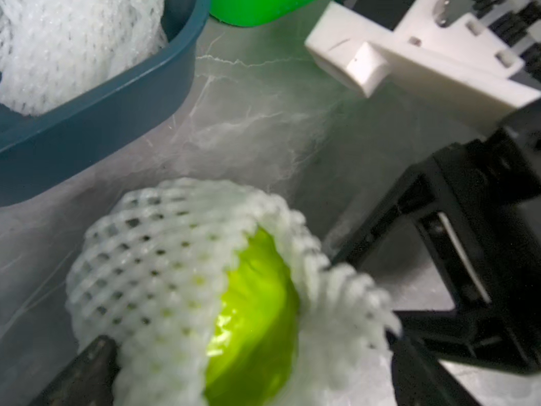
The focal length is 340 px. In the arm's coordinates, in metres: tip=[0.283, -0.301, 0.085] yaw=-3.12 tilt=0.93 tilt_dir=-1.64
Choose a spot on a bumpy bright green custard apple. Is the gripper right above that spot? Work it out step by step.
Bumpy bright green custard apple: pixel (254, 329)
Spot straight below the gripper: (244, 347)
Gap right in the picture ≈ -0.002 m
Gap up in the picture ≈ 0.005 m
Picture right, in the arm's axes = (cos(yaw), sin(yaw)) = (cos(-3.12), sin(-3.12)) = (-1.000, -0.022)
Picture up, in the arm's axes = (-sin(yaw), cos(yaw)) = (0.022, -1.000)
Move = gap right × picture right + gap up × picture up = -0.002 × (-1.000, -0.022) + 0.005 × (0.022, -1.000) = (0.002, -0.005) m
Target = tip + move = (0.283, -0.301) + (0.002, -0.005) = (0.285, -0.306) m
Length of the move = √(0.002² + (-0.005)²) = 0.005 m
Lined up (within 0.02 m)? 0.005 < 0.02, so yes
